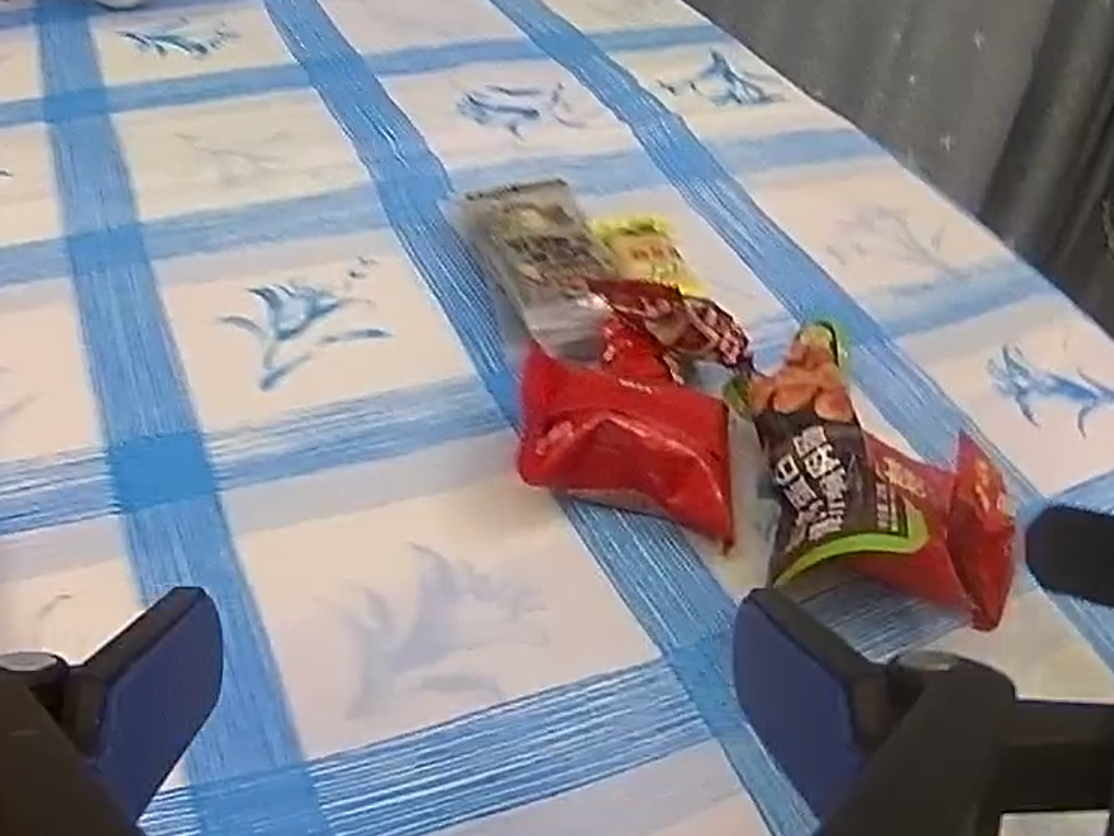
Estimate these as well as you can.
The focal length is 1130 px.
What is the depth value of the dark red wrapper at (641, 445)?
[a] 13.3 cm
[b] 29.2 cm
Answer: [b] 29.2 cm
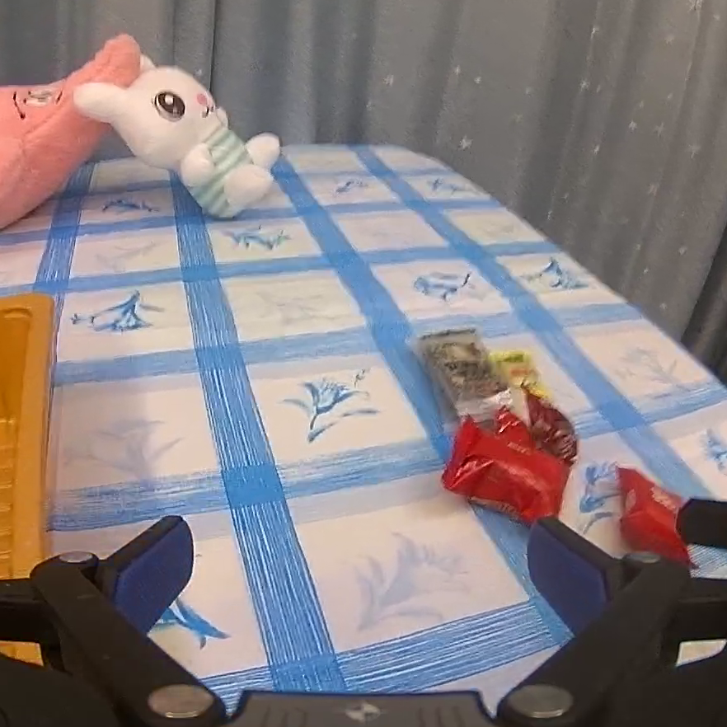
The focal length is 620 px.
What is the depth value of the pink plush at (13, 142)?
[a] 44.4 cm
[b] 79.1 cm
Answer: [a] 44.4 cm
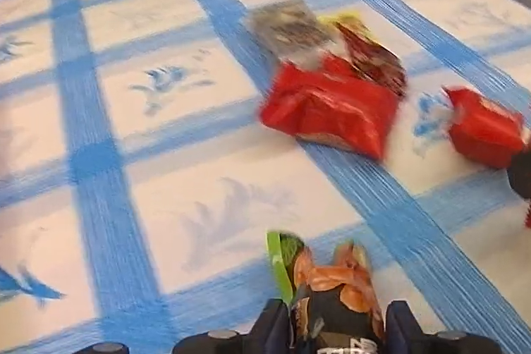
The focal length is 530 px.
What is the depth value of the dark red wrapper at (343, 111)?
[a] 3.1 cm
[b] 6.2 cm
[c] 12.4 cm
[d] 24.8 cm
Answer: [d] 24.8 cm
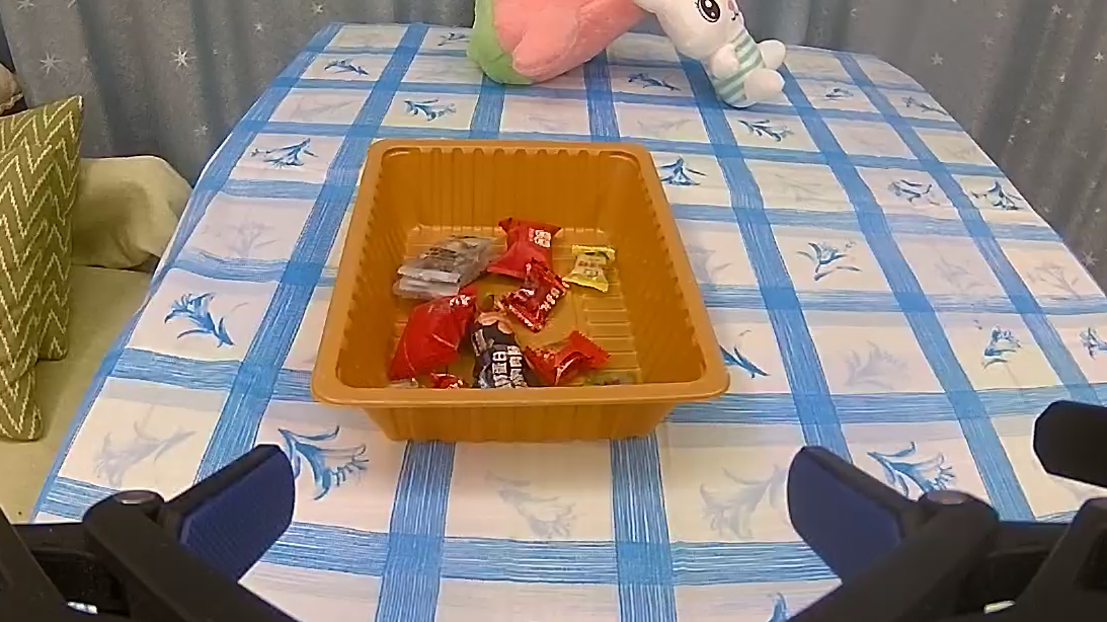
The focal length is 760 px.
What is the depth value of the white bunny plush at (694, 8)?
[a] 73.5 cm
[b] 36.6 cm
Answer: [a] 73.5 cm
